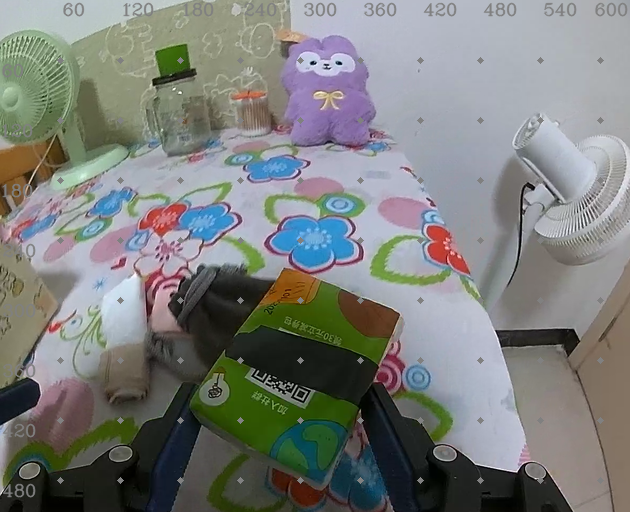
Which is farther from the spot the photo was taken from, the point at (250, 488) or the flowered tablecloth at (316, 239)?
the flowered tablecloth at (316, 239)
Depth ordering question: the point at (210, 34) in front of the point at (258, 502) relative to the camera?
nope
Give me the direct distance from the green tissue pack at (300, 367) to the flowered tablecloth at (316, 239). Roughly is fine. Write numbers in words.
eighteen centimetres
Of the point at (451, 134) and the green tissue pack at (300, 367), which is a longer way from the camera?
the point at (451, 134)
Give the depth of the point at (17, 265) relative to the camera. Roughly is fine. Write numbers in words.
seventeen centimetres
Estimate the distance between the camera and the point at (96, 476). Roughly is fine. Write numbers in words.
five centimetres
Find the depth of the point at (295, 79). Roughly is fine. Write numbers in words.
forty-six centimetres
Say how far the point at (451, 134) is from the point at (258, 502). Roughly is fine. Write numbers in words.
sixty-eight centimetres
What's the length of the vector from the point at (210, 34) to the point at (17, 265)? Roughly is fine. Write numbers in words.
fifty-two centimetres
